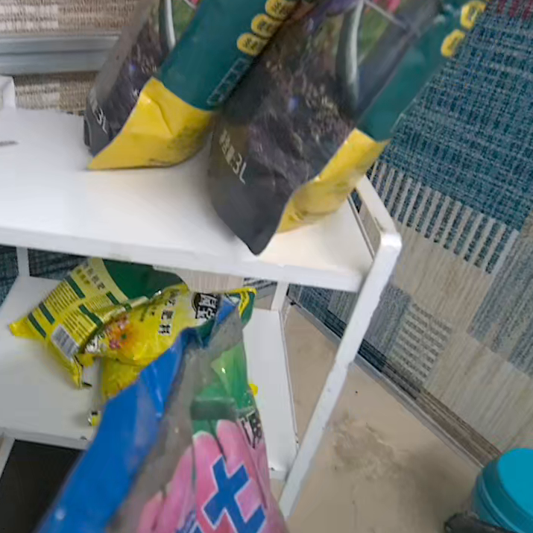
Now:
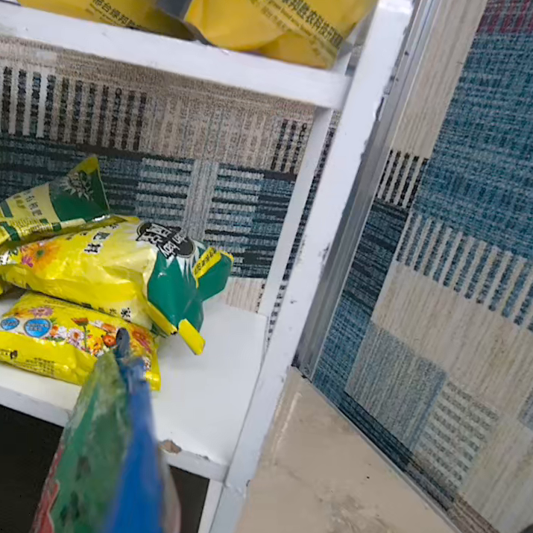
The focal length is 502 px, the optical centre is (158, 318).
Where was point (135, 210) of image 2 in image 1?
hidden
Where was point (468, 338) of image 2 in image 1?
[428, 269]
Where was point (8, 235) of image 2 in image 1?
[94, 324]
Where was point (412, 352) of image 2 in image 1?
hidden
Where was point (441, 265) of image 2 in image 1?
[404, 209]
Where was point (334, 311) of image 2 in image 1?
hidden
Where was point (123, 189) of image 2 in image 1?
hidden
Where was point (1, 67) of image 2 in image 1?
hidden
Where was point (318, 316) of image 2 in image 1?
hidden
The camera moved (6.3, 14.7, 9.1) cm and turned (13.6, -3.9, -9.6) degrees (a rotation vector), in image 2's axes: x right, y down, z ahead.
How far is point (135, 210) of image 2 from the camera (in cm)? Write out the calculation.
Same point in image 1: hidden, so can't triangulate
Estimated depth ≈ 59.4 cm
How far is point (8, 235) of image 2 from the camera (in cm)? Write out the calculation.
Same point in image 1: (94, 324)
Lens distortion: small, but non-square pixels can throw off triangulation
Estimated depth ≈ 31.6 cm
